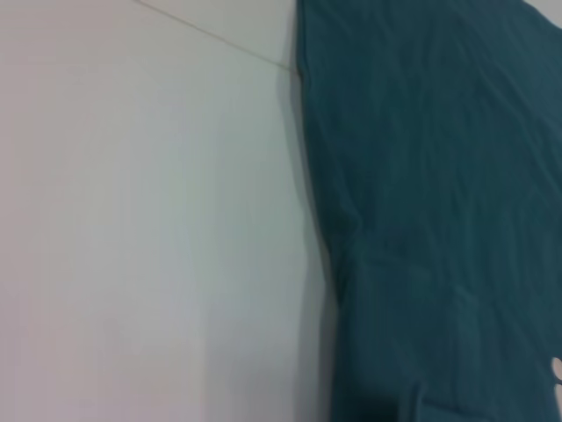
> distance from camera to point (210, 178)?
A. 24.9 centimeters
B. 15.7 centimeters
C. 39.5 centimeters
A
> Work out how far point (352, 388) is from the camera's viewpoint.
A. 21.4 centimeters
B. 14.6 centimeters
A
> Find the depth of point (558, 394).
A. 29.9 centimeters
B. 20.7 centimeters
A
> Along the viewing direction, how far away is point (435, 287)?
A. 7.5 centimeters
B. 27.8 centimeters
C. 14.4 centimeters
D. 53.7 centimeters
B
> From the camera, how far is point (354, 40)?
A. 37.5 centimeters
B. 62.2 centimeters
C. 22.6 centimeters
A
